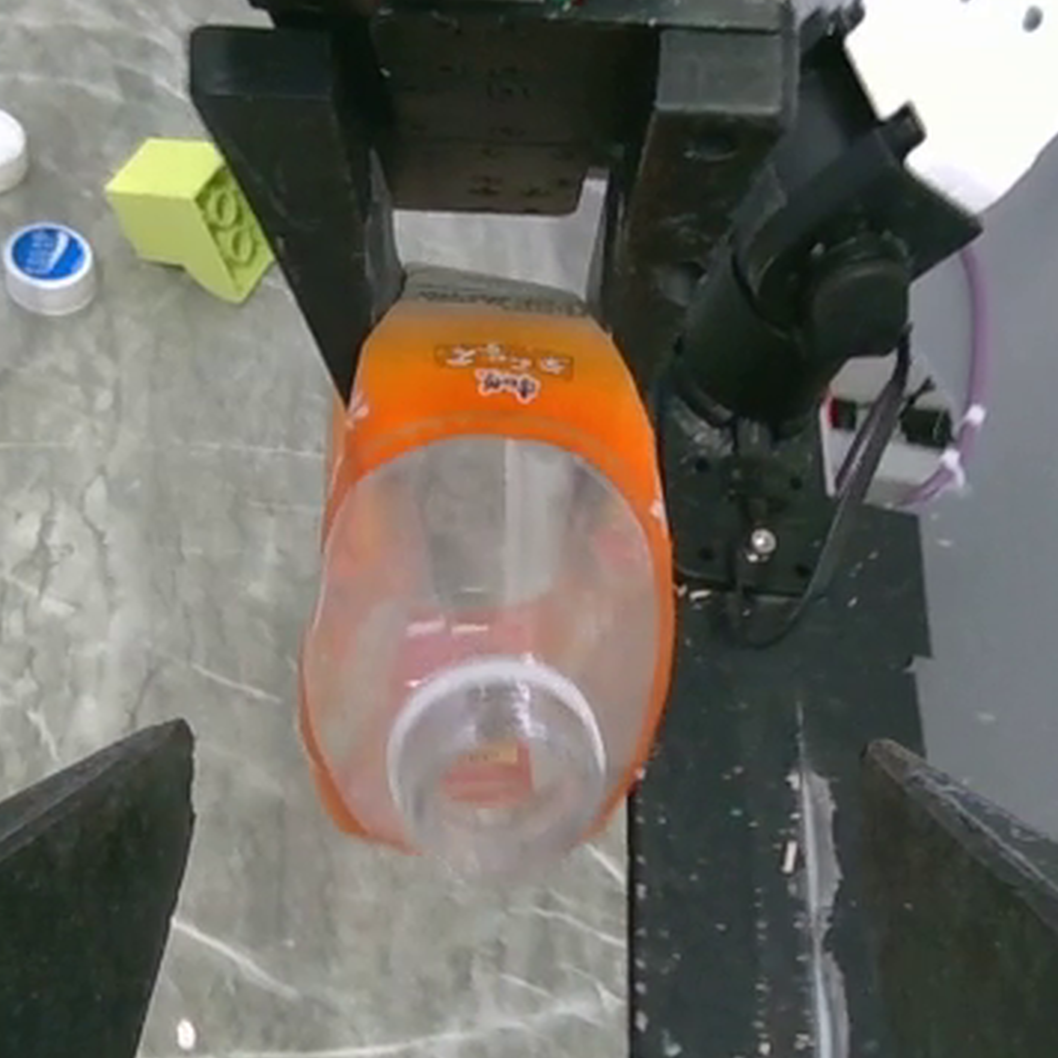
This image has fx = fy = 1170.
Query: Starting at the bottle at x=494, y=619 in the picture, which horizontal direction leads toward the white cap at x=46, y=260, left or right?
Result: left
Query: If the white cap at x=46, y=260 slides left in the image, does the sideways gap between it and the bottle at x=494, y=619 get smaller?
Result: no
Query: To make 'the white cap at x=46, y=260 is ___ the camera than the bottle at x=494, y=619' true, which would you put in the blank, closer to or farther from?
Result: farther from
Query: In top-left-origin pixel coordinates, is the y of the white cap at x=46, y=260 minus the y of the bottle at x=494, y=619 negative or positive?
Result: negative
Query: If a scanner read this picture from top to bottom, which of the bottle at x=494, y=619 or the white cap at x=46, y=260 would get scanned first?
Result: the white cap
Query: Suppose a sound pulse were emitted from the camera. Which would it hit later, the white cap at x=46, y=260 or the bottle at x=494, y=619?
Result: the white cap
